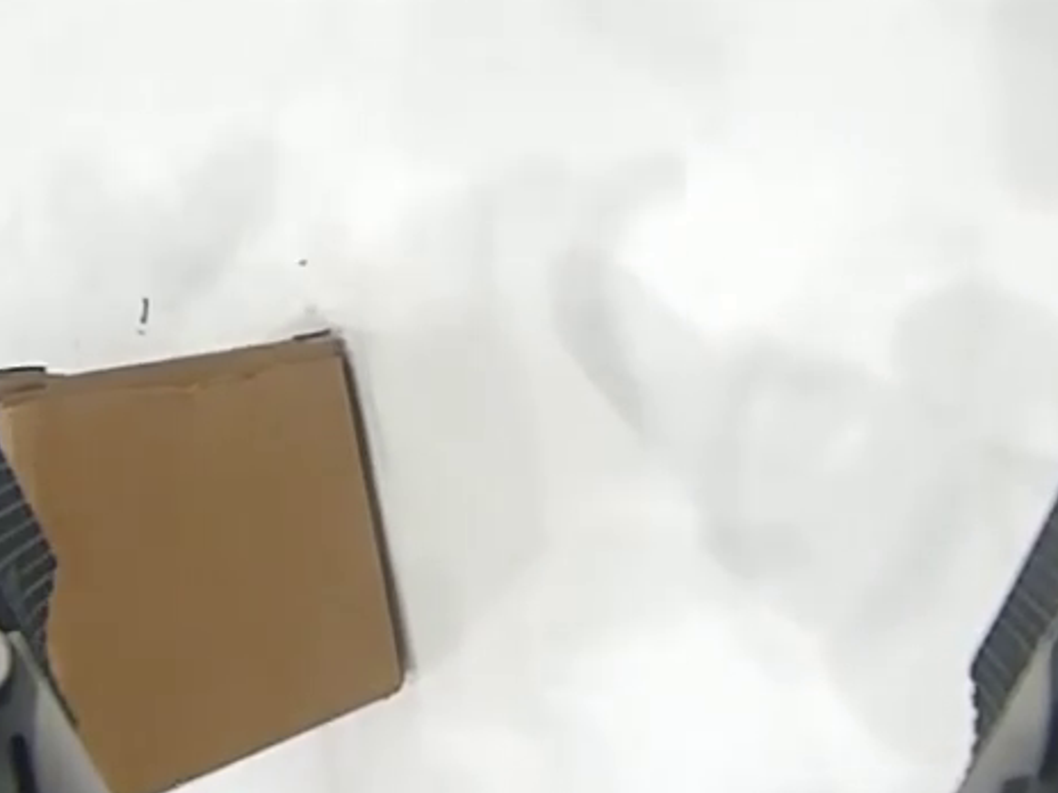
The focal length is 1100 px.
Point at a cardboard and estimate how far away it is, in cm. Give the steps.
Pixel: (199, 495)
Endpoints: (159, 363), (261, 751)
Size in the image = √((261 - 159)² + (751 - 363)²) = 401 px
Real size ≈ 8.6 cm
Distance from the camera = focal length · real size / size in the image = 1100 · 8.6 / 401 = 23.6 cm
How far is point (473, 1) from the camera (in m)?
0.23
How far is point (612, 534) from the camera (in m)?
0.22
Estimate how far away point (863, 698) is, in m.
0.18
